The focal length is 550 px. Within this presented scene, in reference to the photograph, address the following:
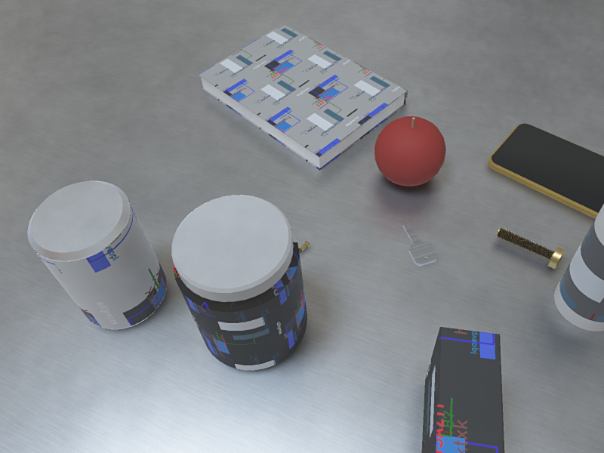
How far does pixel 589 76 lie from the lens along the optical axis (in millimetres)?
617

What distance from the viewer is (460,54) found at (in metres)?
0.66

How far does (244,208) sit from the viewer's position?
378 mm

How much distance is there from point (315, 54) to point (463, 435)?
47.0 cm

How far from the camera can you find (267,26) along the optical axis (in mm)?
722

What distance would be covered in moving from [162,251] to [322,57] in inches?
11.70

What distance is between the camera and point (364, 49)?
67.7 centimetres

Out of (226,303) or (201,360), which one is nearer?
(226,303)

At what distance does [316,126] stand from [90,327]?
11.42 inches

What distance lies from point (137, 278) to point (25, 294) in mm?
137

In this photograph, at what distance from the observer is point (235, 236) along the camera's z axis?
36.3cm

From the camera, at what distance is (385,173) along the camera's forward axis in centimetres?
51.5

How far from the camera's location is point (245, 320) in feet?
1.19

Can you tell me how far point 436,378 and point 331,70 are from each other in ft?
1.30

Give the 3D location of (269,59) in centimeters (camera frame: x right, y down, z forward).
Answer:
(-3.9, -19.6, 64.4)

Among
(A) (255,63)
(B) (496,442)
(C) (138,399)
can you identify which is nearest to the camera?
(B) (496,442)

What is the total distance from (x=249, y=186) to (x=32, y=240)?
0.720ft

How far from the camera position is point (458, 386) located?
1.057 ft

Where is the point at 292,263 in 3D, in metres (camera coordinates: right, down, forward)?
(-0.006, 0.025, 0.368)

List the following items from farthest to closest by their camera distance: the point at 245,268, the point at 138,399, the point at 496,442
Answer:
1. the point at 138,399
2. the point at 245,268
3. the point at 496,442

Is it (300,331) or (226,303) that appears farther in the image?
(300,331)

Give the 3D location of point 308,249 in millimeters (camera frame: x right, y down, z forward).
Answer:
(6, 21, 498)

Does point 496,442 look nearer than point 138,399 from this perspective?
Yes
